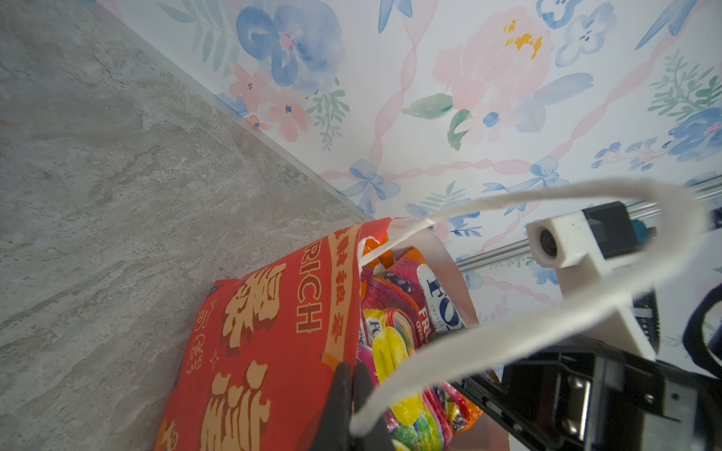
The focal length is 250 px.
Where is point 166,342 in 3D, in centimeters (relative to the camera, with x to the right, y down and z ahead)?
(-19.4, 10.5, 25.8)

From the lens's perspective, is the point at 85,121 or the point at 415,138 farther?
the point at 415,138

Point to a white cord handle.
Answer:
(507, 336)

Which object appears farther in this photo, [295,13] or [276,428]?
[295,13]

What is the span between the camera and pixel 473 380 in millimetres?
168

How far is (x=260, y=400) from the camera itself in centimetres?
12.5

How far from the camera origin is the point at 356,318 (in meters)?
0.103

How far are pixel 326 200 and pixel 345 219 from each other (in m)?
0.062

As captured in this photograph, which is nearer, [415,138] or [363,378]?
[363,378]

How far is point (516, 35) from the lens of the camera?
0.375m

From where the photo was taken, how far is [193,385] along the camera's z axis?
19.4 centimetres

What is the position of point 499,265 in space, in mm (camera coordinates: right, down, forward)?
(477, 105, 837)

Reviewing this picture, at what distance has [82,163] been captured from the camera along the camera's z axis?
25.6 centimetres

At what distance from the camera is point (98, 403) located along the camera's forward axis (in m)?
0.210

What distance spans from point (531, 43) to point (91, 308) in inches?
24.64

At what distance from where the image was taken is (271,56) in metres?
0.390

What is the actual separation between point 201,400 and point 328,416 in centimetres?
15.9

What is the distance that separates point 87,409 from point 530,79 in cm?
67.4
